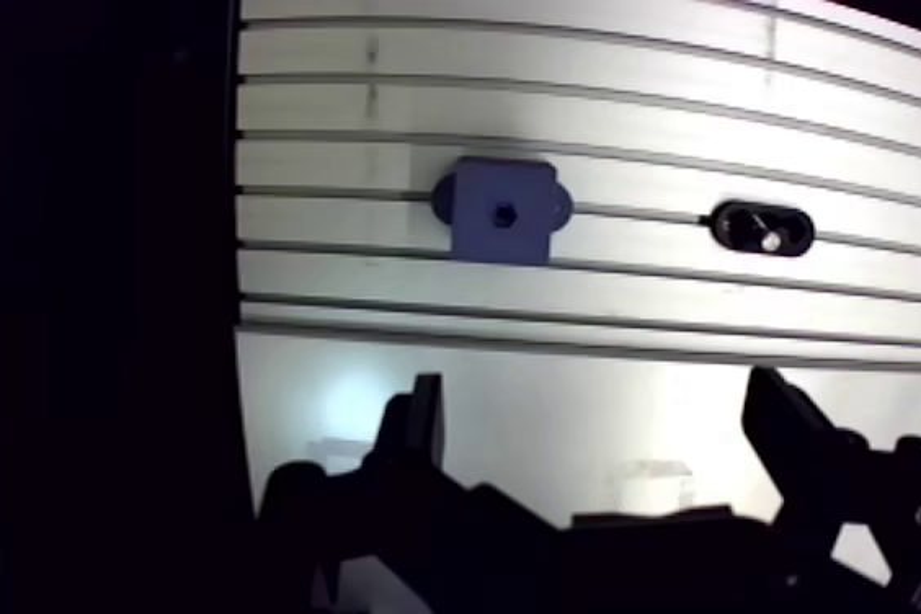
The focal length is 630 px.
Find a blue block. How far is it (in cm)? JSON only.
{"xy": [525, 229], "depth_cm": 46.5}
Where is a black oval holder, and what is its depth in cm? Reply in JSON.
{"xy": [730, 226], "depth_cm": 52.0}
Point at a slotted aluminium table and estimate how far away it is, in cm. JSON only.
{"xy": [614, 146], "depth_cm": 51.2}
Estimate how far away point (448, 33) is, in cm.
48.5
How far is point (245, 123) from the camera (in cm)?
50.8
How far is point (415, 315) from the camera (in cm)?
56.3
